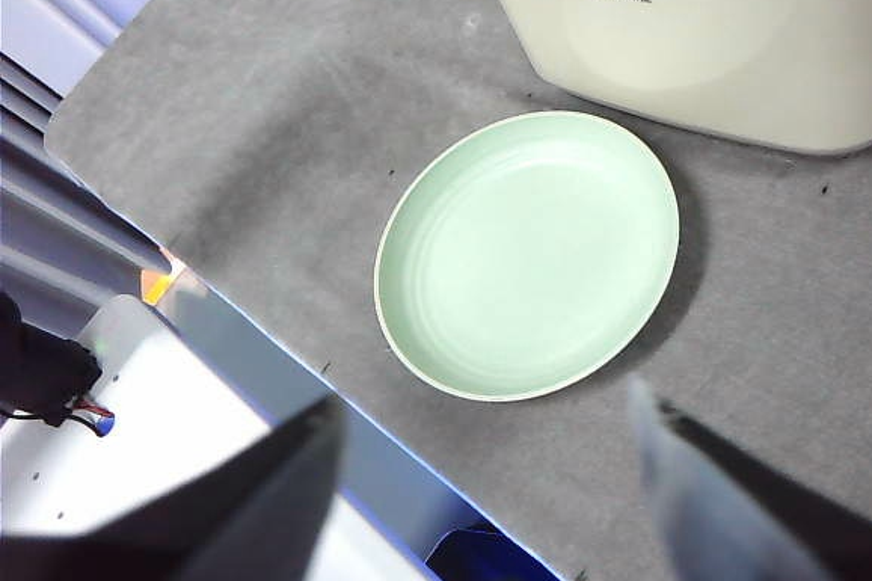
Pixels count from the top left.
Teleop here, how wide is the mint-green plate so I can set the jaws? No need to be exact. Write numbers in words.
Twenty centimetres.
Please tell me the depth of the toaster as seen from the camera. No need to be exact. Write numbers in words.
Thirty-one centimetres.
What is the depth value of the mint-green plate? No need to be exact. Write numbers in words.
Forty-four centimetres.
